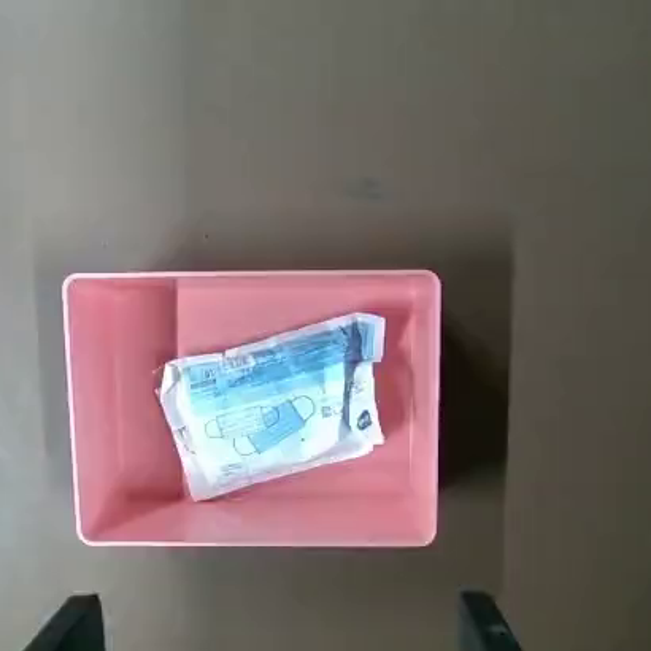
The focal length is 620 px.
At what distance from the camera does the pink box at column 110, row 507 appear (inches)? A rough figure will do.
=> 24 in
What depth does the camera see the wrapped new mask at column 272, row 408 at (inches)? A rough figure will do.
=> 24 in
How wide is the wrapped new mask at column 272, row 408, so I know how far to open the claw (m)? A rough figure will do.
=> 0.13 m
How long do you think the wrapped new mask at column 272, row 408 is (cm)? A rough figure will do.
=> 21 cm
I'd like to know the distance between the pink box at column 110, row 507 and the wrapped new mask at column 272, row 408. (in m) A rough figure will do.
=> 0.19 m
